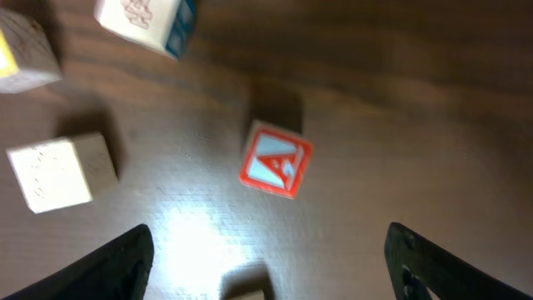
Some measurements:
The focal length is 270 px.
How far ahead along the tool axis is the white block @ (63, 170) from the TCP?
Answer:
It's 0.040 meters.
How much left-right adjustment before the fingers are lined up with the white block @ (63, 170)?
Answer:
Looks like 0.096 meters to the left.
